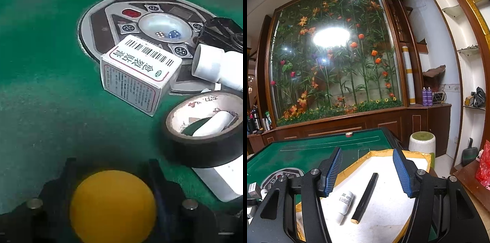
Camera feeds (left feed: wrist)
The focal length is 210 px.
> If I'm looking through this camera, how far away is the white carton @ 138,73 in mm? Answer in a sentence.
It's roughly 132 mm from the lens.
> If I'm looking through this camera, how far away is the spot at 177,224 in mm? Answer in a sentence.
It's roughly 75 mm from the lens.
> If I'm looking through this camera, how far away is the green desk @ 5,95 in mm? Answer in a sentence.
It's roughly 160 mm from the lens.
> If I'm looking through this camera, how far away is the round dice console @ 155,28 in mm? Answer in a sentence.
It's roughly 221 mm from the lens.
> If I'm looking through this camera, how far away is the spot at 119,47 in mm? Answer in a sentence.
It's roughly 143 mm from the lens.
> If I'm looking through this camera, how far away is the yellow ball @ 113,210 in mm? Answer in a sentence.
It's roughly 93 mm from the lens.
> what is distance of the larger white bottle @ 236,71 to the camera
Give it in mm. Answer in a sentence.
I'd say 147 mm.
